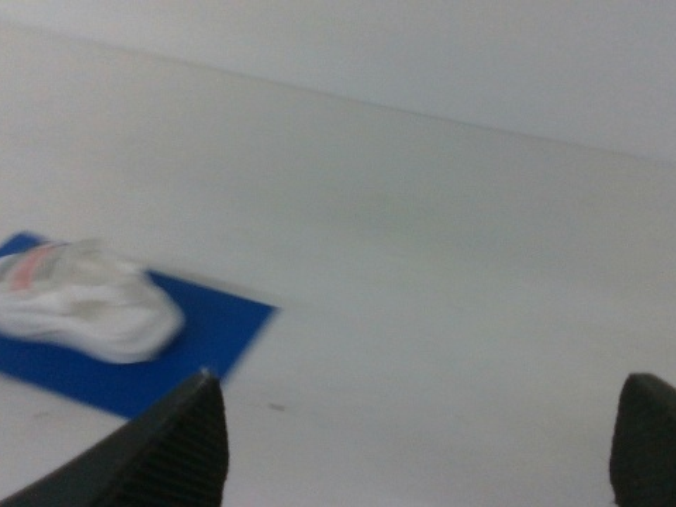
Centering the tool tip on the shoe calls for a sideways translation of 17.6 centimetres left.
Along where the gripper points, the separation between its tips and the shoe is 21.2 centimetres.
